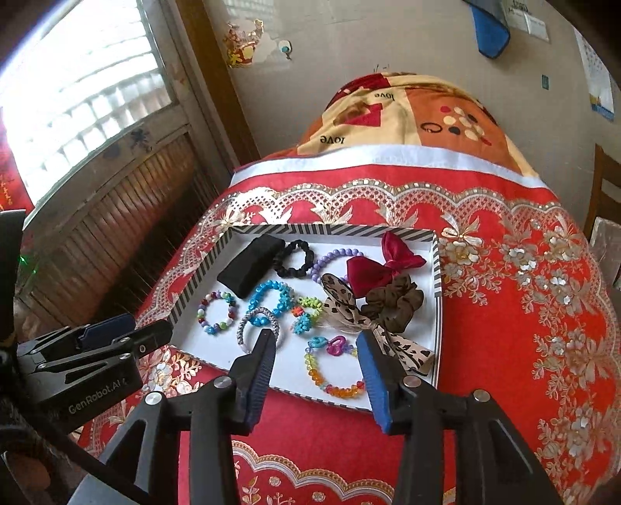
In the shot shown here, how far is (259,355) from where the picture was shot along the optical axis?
9.7cm

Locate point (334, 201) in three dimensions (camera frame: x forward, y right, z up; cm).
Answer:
(38.9, 3.7, 12.5)

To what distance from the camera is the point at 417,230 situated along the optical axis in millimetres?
285

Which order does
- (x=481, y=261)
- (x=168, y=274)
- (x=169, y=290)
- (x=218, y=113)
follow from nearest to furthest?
(x=481, y=261) → (x=169, y=290) → (x=168, y=274) → (x=218, y=113)

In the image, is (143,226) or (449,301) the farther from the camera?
(143,226)

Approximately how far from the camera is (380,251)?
319 mm

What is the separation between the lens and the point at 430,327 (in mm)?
232

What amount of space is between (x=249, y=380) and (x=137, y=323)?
400mm

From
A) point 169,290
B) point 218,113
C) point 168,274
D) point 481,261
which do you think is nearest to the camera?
point 481,261

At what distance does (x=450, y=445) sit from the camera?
0.493 feet

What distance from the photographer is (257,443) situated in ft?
0.64

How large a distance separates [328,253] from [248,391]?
26.8 cm

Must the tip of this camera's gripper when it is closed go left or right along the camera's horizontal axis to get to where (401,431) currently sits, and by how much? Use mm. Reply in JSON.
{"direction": "right", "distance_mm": 28}

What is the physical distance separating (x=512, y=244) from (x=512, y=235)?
0.057 feet

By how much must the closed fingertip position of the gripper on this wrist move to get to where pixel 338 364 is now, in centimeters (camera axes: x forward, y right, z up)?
(10.6, 2.6, -5.5)

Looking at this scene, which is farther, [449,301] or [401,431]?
[449,301]

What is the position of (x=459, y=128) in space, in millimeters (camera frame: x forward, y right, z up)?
(366, 313, 313)

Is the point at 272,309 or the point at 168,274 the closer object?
the point at 272,309

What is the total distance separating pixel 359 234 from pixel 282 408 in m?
0.24

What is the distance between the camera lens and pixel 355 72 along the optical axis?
49.1 cm

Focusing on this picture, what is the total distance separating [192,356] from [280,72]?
78.0 centimetres

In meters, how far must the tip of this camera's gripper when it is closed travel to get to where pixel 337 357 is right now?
0.12

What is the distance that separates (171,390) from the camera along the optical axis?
25.0cm

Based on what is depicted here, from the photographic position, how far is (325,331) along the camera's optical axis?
264mm

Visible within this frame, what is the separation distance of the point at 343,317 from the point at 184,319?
225mm

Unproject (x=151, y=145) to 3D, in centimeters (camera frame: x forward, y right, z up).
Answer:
(43.6, -40.6, 33.0)

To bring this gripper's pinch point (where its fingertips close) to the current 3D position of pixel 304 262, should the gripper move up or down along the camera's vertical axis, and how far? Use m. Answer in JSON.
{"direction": "up", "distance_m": 0.056}
